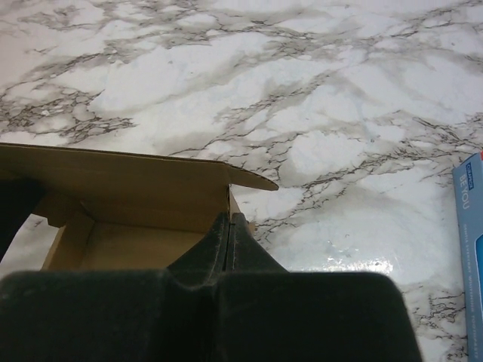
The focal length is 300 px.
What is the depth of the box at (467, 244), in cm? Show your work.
Real span ≈ 13.2 cm
Opposite edges: (467, 158), (467, 344)
Apparent span = 344 - 158 = 186 px
Distance = focal length * real span / apparent span = 300 * 13.2 / 186 = 21.3 cm
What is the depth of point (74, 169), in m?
0.146
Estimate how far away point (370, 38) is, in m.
0.312
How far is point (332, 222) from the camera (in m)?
0.230
